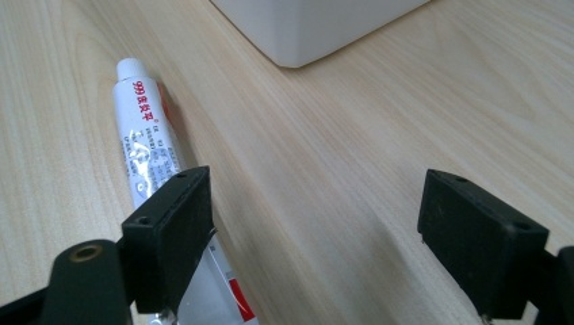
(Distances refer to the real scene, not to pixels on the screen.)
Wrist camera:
(1) How far is pixel (382, 164) to pixel (309, 145)?
Solution: 0.034 metres
(2) How do pixel (551, 138) and pixel (448, 255) compare, which is closer to the camera?
Solution: pixel (448, 255)
(3) closer one? pixel (382, 164) / pixel (173, 294)
Solution: pixel (173, 294)
(4) What's the depth of pixel (206, 58) in this frame?
Solution: 0.165 metres
(5) Work out how far pixel (364, 88) is from the camera's viewpoint.
Solution: 0.153 metres
(6) How far is pixel (309, 145) from me, looking through this camera?
Solution: 0.138 metres
(7) what's the real distance pixel (448, 255) to pixel (551, 138)
Solution: 0.105 metres
